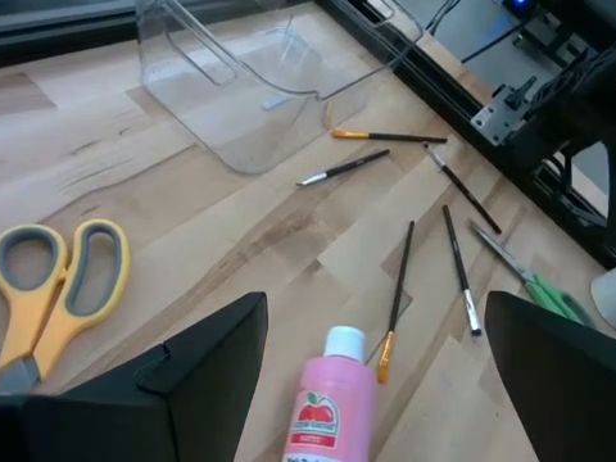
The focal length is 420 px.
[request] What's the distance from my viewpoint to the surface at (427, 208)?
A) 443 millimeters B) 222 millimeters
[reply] A) 443 millimeters
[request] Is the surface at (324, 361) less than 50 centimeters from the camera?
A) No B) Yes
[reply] B) Yes
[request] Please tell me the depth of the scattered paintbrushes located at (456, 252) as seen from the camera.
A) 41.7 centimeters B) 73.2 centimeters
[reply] A) 41.7 centimeters
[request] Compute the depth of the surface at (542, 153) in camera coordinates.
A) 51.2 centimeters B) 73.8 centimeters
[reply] A) 51.2 centimeters
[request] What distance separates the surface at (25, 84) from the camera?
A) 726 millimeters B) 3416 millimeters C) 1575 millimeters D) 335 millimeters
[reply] D) 335 millimeters
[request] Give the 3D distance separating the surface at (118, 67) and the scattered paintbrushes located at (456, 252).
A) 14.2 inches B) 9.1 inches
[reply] A) 14.2 inches
